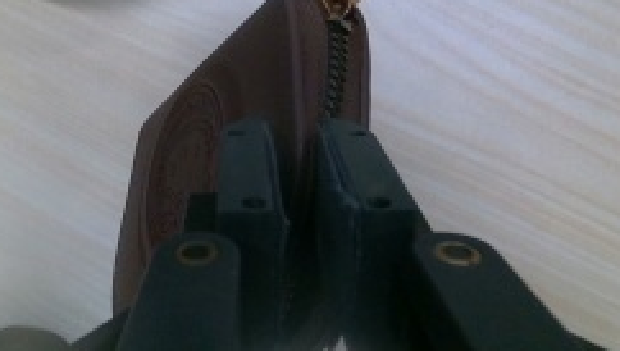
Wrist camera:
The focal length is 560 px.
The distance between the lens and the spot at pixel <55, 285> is 264 mm.
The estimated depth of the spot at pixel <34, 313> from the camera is 267 mm.
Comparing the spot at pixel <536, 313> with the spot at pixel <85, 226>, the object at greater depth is the spot at pixel <85, 226>.
